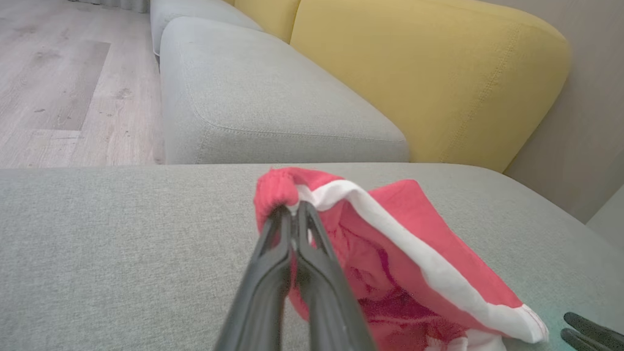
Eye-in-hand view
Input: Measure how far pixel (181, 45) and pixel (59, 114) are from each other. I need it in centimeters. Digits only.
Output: 53.0
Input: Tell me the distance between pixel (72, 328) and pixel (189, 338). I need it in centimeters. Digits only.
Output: 6.9
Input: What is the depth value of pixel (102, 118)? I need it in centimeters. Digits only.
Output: 105.0
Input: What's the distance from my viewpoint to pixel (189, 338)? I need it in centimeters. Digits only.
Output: 17.7
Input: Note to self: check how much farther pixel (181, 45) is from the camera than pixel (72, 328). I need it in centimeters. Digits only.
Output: 76.0
